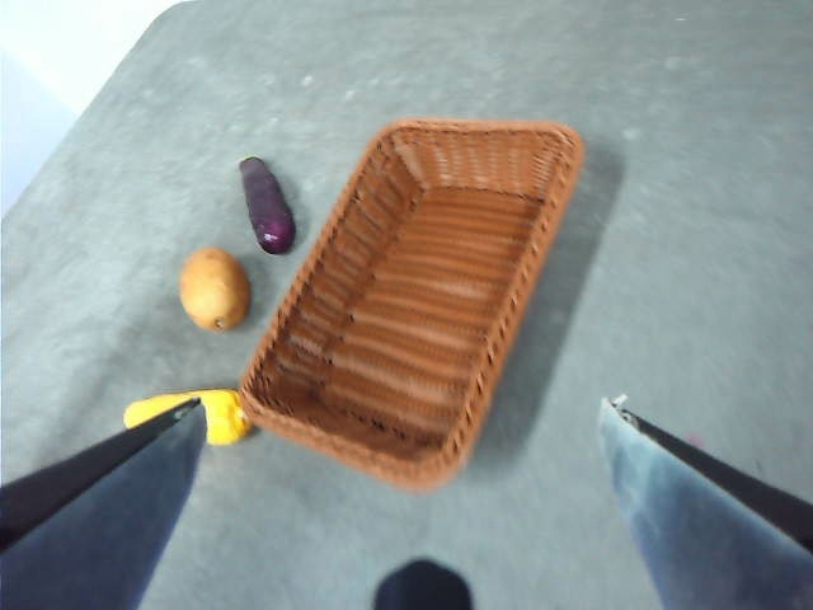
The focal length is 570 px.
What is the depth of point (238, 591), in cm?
41.8
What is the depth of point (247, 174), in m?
0.599
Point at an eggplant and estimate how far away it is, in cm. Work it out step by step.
Position in the image: (269, 212)
Edges: (248, 211), (284, 199)
Apparent span = sqrt((284 - 248)**2 + (211 - 199)**2) = 38 px
Actual span ~ 3.7 cm
Depth = focal length * actual span / apparent span = 570 * 3.7 / 38 = 55.5 cm
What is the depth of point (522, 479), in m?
0.383
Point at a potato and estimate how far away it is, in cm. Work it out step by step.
Position in the image: (216, 291)
Edges: (214, 248), (214, 329)
Apparent span = 329 - 248 = 81 px
Actual span ~ 7.7 cm
Depth = focal length * actual span / apparent span = 570 * 7.7 / 81 = 54.2 cm
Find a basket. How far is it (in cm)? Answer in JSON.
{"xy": [376, 365], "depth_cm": 45.4}
